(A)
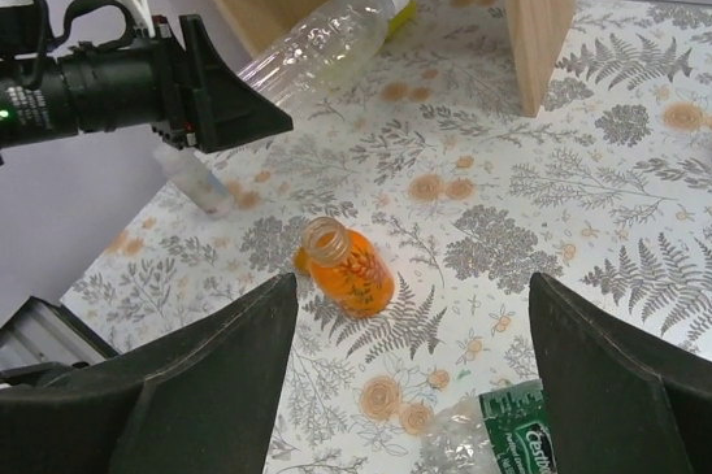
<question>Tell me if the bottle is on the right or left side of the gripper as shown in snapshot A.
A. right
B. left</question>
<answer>A</answer>
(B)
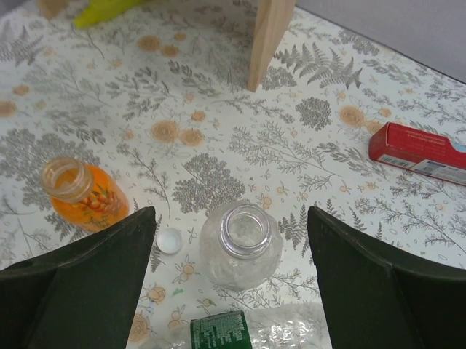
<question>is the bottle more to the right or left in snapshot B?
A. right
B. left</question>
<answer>B</answer>
